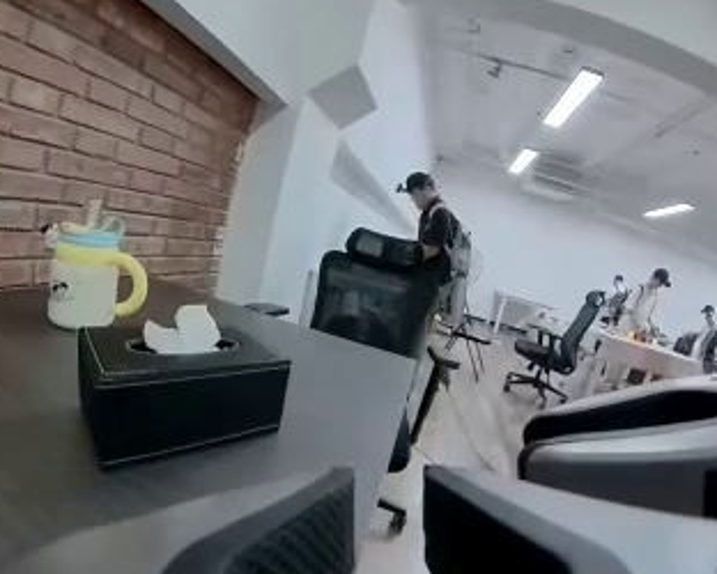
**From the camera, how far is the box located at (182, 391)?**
0.30 meters

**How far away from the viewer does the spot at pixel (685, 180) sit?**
3.47 meters

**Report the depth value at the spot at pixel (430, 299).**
1.45 meters

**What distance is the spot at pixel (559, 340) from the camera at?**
2.88 meters

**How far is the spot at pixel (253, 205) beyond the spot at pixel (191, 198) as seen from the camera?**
0.20 meters

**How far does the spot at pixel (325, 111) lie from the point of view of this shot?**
1.38 meters

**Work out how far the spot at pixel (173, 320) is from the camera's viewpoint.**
0.69 meters

